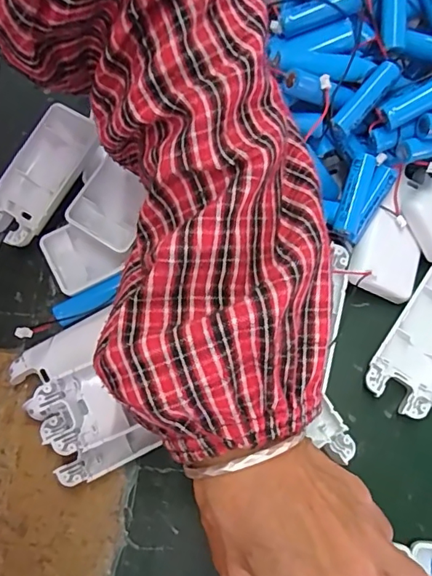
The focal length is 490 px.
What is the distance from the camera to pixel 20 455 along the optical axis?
0.288 m

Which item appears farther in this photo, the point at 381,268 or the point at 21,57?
the point at 381,268

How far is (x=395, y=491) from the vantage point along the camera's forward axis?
28.7cm

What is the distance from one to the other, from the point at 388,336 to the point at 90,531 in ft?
0.703

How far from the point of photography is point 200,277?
19.8 cm

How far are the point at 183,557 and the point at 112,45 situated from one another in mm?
264

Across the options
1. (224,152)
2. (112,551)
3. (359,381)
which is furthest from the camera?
(359,381)

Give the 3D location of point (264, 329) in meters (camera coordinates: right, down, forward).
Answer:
(0.019, 0.016, 0.184)

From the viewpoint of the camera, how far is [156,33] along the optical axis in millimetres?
197

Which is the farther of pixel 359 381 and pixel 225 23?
pixel 359 381

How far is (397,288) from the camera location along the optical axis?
30.4 cm

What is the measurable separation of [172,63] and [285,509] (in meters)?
0.184

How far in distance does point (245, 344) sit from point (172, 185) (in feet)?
0.242

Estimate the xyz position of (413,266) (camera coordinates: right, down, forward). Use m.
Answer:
(0.123, -0.013, 0.304)

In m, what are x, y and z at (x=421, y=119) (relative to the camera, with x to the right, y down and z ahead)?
(0.120, -0.098, 0.290)

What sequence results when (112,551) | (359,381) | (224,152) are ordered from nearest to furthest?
(224,152)
(112,551)
(359,381)

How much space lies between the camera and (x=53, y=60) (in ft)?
0.744

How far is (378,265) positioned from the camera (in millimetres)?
304

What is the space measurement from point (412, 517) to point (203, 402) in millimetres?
179

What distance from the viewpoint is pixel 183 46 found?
19.4 cm

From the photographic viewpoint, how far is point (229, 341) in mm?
182

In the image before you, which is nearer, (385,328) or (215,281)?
(215,281)

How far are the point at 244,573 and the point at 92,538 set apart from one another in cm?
11.0
